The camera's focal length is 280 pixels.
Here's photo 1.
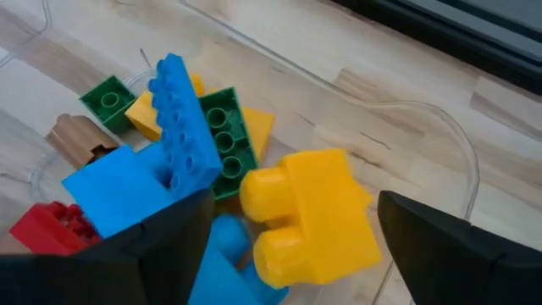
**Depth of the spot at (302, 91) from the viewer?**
251 mm

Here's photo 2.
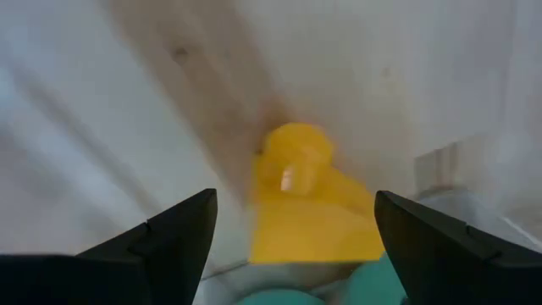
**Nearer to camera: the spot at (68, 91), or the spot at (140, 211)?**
The spot at (68, 91)

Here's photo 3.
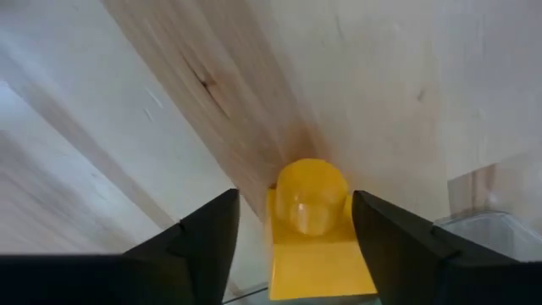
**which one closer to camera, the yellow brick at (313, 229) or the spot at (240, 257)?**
The yellow brick at (313, 229)

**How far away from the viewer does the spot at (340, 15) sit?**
88 mm

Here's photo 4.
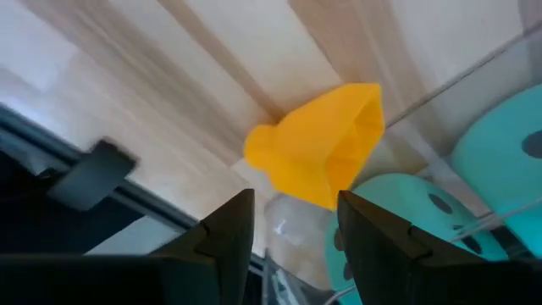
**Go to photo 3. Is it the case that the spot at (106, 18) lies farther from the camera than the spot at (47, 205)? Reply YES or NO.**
NO

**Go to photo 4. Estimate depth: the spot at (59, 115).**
147 mm

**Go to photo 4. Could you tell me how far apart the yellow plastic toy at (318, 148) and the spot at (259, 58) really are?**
55 mm

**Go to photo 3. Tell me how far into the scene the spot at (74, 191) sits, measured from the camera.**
117 mm

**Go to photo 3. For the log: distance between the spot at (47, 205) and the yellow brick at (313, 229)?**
115 mm

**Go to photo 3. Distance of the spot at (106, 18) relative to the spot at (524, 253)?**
257 mm

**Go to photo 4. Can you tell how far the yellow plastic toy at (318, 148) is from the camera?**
131 mm

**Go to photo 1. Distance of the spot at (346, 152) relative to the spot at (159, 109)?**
148 mm

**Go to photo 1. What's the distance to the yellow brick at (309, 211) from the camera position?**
141 mm

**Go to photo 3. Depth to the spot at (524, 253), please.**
177 mm

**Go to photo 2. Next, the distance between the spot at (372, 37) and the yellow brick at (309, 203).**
68 mm

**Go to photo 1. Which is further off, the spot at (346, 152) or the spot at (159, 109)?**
The spot at (346, 152)

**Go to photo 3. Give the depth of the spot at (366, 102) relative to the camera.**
106 mm

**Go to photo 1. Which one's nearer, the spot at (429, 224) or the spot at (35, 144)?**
The spot at (429, 224)

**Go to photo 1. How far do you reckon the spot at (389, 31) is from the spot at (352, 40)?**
42 mm

